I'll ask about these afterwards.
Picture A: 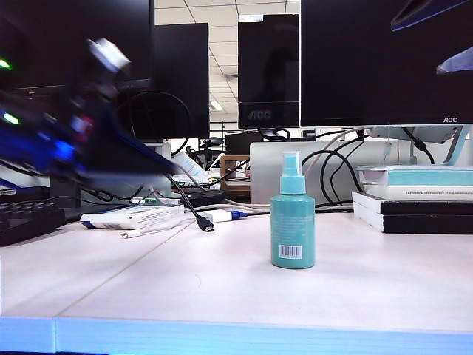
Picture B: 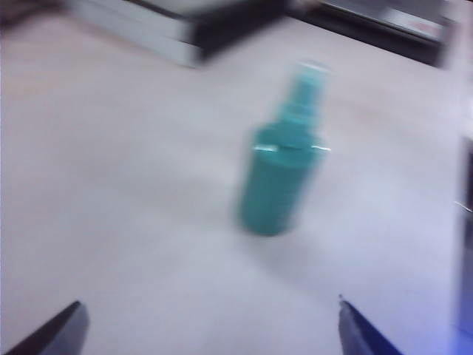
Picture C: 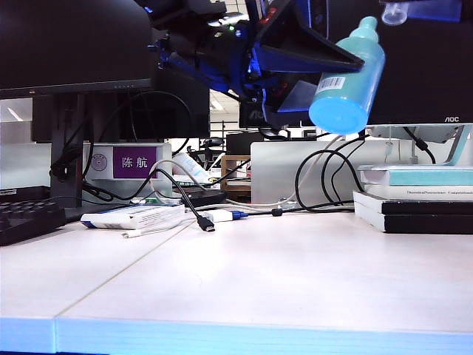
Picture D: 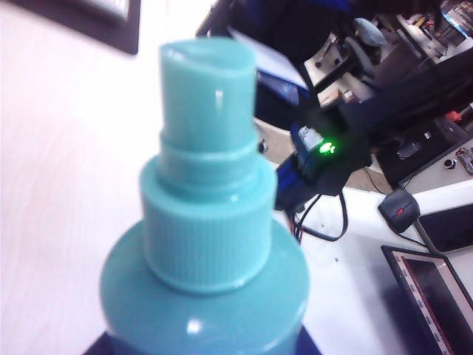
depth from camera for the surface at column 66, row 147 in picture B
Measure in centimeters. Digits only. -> 27.9
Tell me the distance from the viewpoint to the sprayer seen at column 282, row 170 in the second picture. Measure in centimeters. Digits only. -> 20.1
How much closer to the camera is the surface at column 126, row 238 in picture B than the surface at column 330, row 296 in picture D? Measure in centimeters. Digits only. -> 18.6
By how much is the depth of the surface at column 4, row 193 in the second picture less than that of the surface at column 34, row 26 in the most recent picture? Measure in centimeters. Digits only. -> 13.8
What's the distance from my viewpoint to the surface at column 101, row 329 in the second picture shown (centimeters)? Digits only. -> 18.0
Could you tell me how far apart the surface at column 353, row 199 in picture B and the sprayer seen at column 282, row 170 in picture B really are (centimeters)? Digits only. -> 11.4
